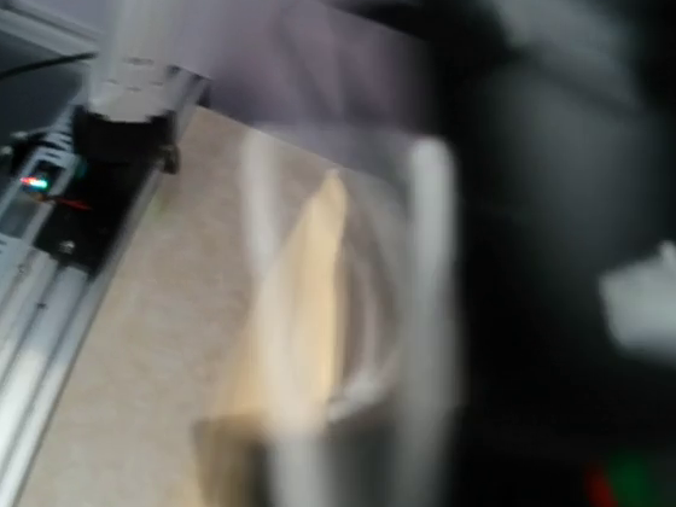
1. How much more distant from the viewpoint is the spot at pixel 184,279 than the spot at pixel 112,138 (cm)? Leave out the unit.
8.7
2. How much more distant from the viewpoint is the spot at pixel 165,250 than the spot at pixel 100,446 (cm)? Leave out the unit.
12.5
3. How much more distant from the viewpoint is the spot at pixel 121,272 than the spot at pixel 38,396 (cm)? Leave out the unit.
9.4
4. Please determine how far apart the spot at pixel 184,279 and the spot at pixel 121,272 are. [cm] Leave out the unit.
6.1
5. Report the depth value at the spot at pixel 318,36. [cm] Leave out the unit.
69.1
